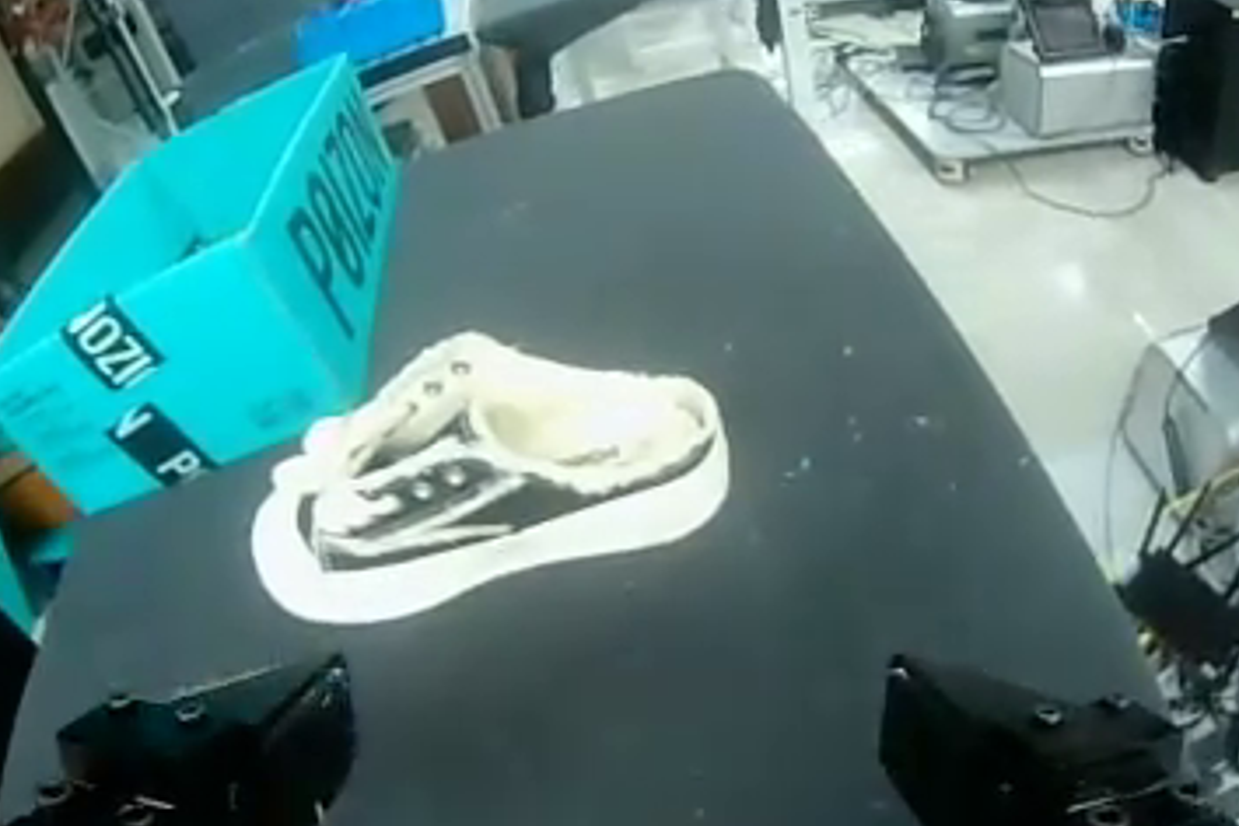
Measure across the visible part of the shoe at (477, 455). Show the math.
Real size ≈ 11.8 cm
Opposite edges: (446, 344), (510, 573)
Size in pixels = √((510 - 446)² + (573 - 344)²) = 238 px
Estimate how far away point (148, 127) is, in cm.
318.9
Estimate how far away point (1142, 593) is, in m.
0.829
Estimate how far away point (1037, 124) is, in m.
1.663
